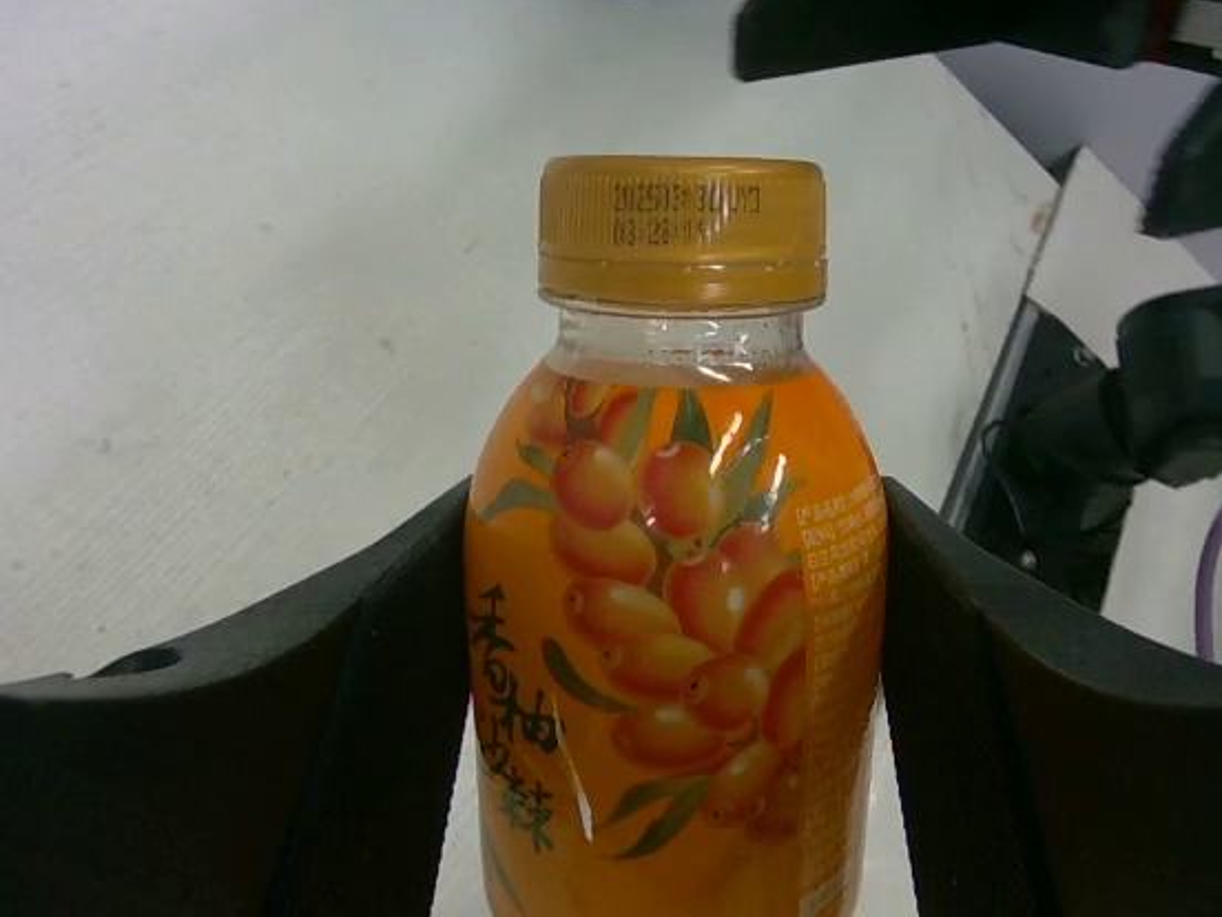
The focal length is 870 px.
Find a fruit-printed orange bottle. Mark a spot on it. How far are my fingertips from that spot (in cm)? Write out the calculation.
Where the fingertips would meet: pixel (674, 535), depth ≈ 14.8 cm
Fruit-printed orange bottle: pixel (676, 512), depth ≈ 10.3 cm
Forward = object depth − fingertip depth = 10.3 − 14.8 = -4.5 cm
Right of the fingertips ≈ 0.3 cm
Down from the fingertips ≈ -1.0 cm
Total distance = √(forward² + right² + down²) = √((-4.5)² + 0.3² + (-1.0)²) = 4.6 cm
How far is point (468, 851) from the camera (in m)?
0.064
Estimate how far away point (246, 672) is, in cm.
6.1
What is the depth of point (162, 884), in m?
0.035
